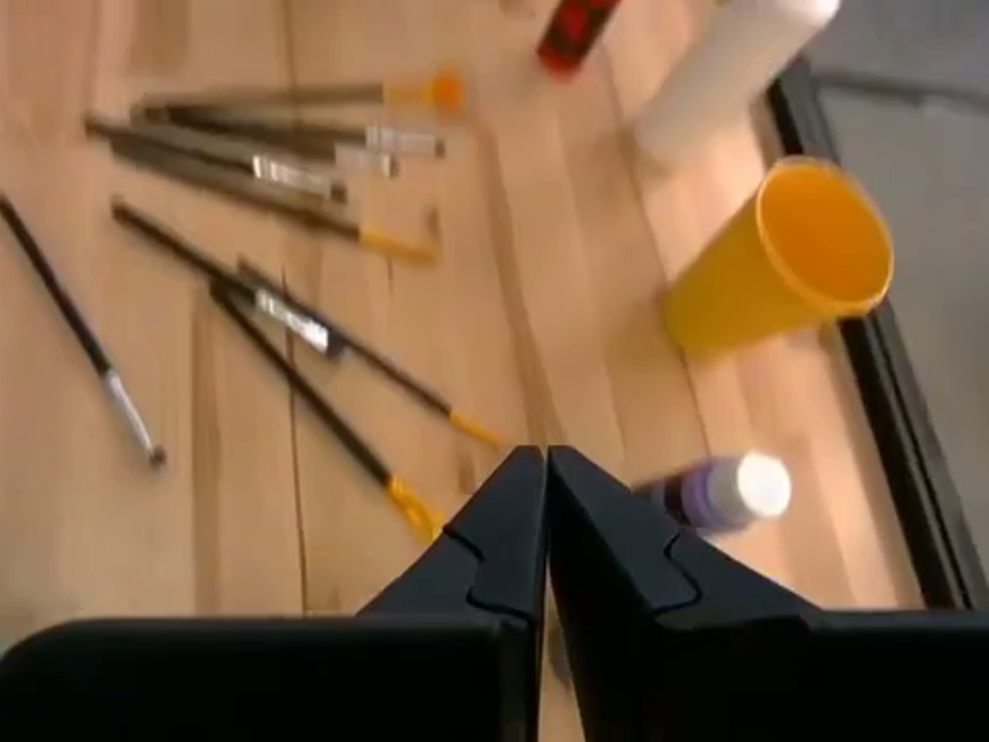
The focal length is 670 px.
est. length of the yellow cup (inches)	4
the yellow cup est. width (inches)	3
